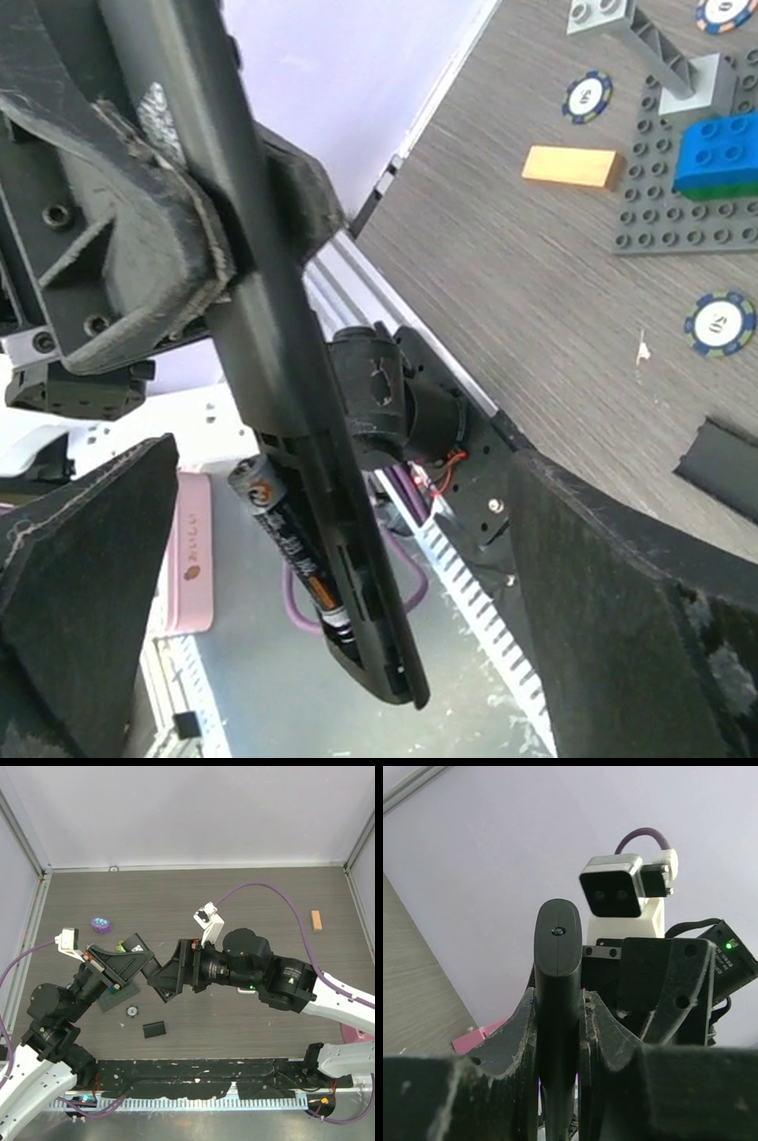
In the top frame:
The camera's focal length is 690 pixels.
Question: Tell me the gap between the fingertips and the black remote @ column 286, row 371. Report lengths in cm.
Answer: 3.5cm

